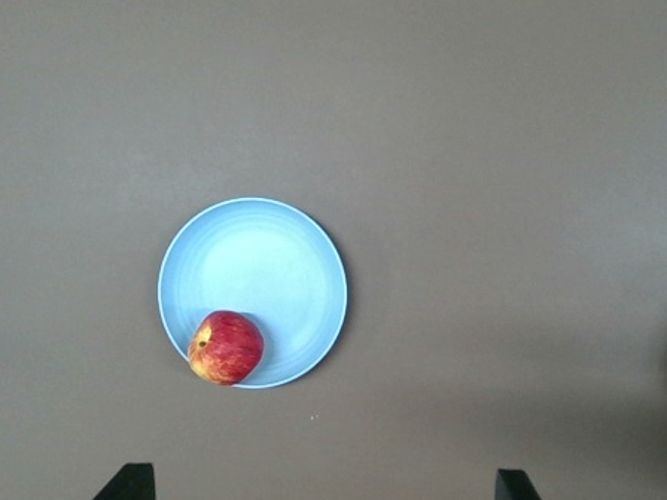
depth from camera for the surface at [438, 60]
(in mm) approx. 611 millimetres
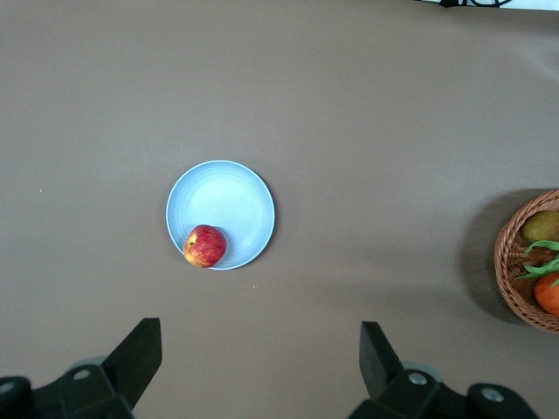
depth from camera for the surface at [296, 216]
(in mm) approx. 630 millimetres
